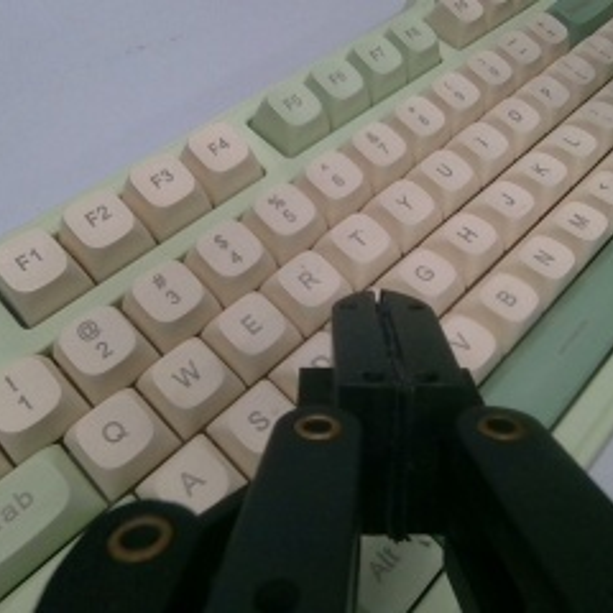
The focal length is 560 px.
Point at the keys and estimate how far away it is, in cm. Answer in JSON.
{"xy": [307, 274], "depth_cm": 14.0}
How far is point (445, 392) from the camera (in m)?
0.075
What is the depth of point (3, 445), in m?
0.113
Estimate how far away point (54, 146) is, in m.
0.203
